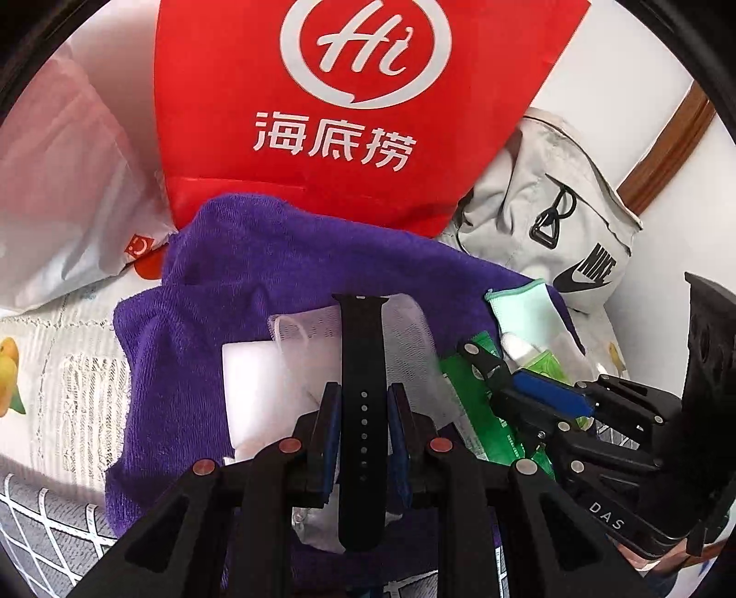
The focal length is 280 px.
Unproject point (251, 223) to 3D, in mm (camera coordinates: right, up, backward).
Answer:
(-71, 61, -163)

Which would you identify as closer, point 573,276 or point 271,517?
point 271,517

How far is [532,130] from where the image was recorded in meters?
0.173

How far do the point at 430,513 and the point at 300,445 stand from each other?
113 mm

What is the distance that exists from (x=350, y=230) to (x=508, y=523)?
7.15 inches

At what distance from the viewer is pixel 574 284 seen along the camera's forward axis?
0.252 m

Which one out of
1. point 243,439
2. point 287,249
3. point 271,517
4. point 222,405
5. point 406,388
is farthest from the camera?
point 287,249

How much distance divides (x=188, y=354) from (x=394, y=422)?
102mm

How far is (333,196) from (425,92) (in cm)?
9.3

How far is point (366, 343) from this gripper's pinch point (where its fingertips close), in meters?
0.024

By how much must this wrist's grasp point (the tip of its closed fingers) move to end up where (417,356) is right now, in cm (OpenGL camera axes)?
(3.3, 1.3, -3.6)

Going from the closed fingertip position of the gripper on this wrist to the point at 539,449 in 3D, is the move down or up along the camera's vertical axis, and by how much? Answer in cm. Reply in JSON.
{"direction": "down", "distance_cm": 5.1}

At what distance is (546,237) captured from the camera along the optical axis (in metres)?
0.216

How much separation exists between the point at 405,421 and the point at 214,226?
15.2 cm

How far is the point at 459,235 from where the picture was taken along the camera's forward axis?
10.82 inches

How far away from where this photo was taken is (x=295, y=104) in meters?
0.116

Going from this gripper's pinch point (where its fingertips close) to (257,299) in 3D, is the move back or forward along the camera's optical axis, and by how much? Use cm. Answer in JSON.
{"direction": "forward", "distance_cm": 3.4}

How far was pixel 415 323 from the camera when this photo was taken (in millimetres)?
180

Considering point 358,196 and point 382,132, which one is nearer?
point 382,132

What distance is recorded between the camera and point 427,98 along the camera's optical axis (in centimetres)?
12.0

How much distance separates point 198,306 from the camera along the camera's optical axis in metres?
0.130

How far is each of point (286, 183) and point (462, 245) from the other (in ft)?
0.621

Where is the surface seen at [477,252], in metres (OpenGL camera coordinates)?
(0.113, 0.066, -0.258)

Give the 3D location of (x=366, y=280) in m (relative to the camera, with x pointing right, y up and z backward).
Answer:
(0.003, 0.028, -0.199)

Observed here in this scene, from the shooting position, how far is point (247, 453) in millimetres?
100

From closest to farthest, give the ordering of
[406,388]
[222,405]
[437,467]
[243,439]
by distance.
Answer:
1. [437,467]
2. [243,439]
3. [222,405]
4. [406,388]

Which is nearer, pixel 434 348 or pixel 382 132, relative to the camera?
pixel 382 132
